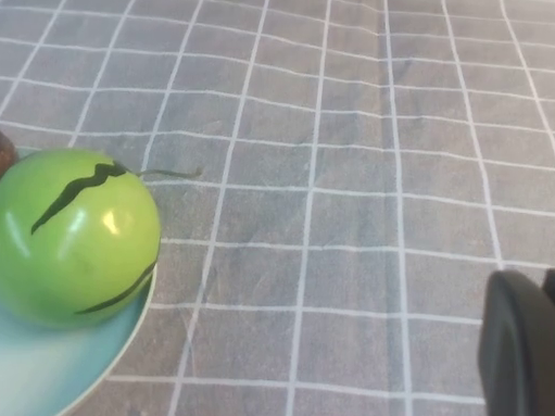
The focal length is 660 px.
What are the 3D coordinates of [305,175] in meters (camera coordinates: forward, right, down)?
(0.399, 0.017, -0.020)

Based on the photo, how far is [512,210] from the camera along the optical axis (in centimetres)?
38.8

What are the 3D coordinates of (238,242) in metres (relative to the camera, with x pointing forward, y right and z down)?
(0.354, -0.021, 0.019)

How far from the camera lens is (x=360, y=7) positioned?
22.38 inches

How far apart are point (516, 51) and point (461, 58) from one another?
51 millimetres

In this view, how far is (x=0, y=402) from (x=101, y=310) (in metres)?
0.053

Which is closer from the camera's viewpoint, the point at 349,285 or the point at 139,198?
the point at 139,198

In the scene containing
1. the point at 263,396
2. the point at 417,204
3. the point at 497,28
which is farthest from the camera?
the point at 497,28

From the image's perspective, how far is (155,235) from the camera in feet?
0.982

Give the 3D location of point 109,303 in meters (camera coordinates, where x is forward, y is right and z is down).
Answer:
(0.282, -0.071, 0.041)

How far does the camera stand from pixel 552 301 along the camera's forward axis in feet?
0.330

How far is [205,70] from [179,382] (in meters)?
0.257

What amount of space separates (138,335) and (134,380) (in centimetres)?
2.3

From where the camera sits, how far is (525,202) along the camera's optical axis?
393 millimetres

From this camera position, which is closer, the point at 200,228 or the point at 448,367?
the point at 448,367

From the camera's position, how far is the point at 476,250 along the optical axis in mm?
361

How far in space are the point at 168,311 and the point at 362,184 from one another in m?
0.144

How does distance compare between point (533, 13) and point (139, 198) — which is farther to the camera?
point (533, 13)

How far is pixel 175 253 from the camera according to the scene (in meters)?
0.346

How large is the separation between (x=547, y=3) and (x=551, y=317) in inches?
22.85

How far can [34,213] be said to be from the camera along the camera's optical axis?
26.7cm

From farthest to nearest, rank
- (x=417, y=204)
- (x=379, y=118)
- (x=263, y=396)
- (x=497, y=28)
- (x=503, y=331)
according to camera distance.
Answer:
1. (x=497, y=28)
2. (x=379, y=118)
3. (x=417, y=204)
4. (x=263, y=396)
5. (x=503, y=331)

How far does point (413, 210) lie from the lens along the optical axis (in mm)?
382
